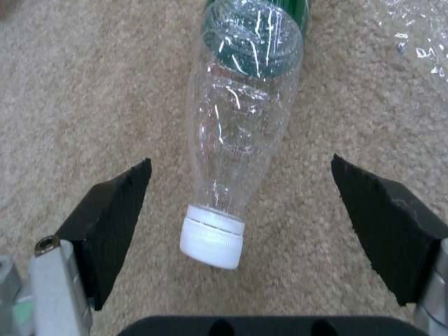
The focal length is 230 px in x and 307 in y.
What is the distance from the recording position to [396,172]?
0.430 feet

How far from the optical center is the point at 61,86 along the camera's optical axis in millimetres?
209

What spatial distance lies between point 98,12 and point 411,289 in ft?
0.894

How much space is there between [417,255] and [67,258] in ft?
0.357

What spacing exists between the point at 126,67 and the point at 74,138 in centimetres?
6.4

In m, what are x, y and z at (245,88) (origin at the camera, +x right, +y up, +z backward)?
(0.010, 0.030, -0.112)

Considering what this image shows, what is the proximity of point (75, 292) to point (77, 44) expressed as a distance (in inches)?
8.33

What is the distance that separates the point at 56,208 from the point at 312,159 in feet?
0.644

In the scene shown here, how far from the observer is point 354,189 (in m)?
0.106

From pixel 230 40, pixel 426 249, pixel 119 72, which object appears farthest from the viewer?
pixel 119 72

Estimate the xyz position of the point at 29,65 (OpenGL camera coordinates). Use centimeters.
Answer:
(-19.4, 7.7, -22.5)

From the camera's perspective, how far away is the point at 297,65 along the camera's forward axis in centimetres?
11.9

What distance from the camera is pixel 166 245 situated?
0.506 ft

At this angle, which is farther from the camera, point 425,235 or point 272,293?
point 272,293

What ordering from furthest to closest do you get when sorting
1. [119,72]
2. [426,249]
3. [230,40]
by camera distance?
[119,72] > [230,40] > [426,249]

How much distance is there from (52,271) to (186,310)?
0.095m

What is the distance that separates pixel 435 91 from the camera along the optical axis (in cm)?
13.5

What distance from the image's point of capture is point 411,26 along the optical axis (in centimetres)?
14.6

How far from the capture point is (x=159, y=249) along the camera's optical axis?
0.507 ft

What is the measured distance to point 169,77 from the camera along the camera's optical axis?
0.597 ft

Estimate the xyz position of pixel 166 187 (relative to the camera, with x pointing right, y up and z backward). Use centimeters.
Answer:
(-4.1, -1.0, -16.3)

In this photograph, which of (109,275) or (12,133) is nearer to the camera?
(109,275)
